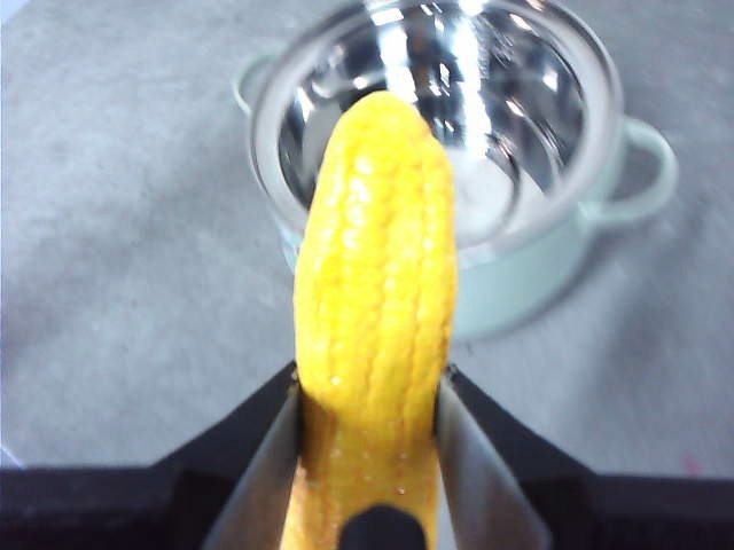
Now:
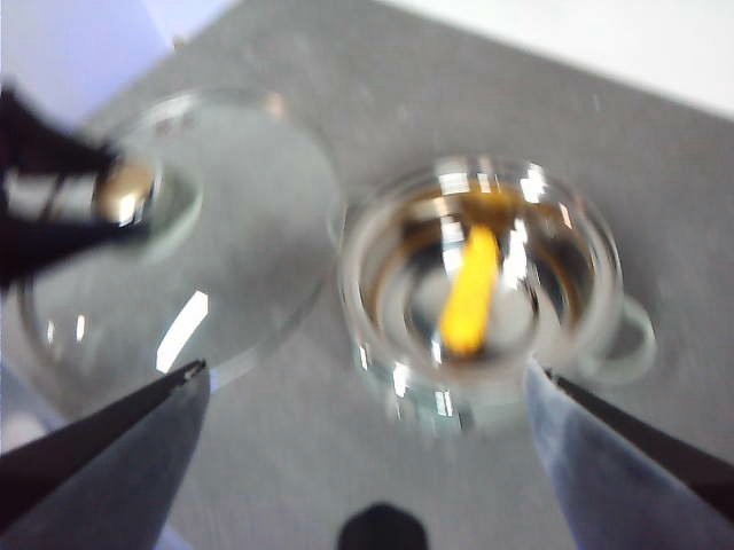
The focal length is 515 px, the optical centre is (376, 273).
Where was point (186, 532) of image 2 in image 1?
hidden
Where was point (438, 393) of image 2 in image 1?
hidden
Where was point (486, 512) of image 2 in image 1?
hidden
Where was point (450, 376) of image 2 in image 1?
hidden
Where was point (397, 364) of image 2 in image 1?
hidden
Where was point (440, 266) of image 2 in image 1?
hidden
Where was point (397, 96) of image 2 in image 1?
out of view
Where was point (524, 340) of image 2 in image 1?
[507, 219]
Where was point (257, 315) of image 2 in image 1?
[180, 242]
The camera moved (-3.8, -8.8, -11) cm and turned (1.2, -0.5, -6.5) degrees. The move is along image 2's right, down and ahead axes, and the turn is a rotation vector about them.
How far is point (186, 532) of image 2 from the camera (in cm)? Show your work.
Match in image 1: hidden, so can't triangulate
Depth by eye ≈ 49.8 cm
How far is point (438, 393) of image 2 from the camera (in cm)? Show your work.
Match in image 1: hidden, so can't triangulate
Depth by eye ≈ 40.4 cm
